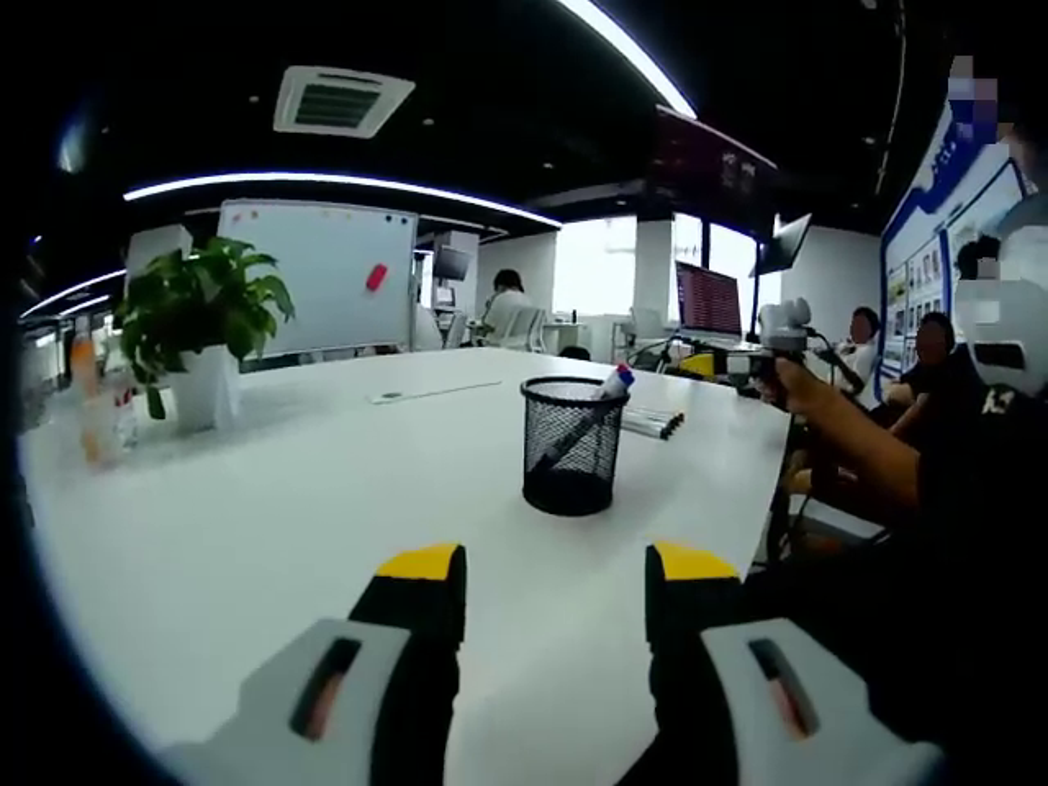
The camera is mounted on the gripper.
1. Tapping the whiteboard near (329, 246) on its right edge sends it which way, away from the centre or toward the centre of the image?
Away from the centre
2. Could the gripper sweep through the whole left half of the photo and hit the whiteboard near (329, 246)?
Yes
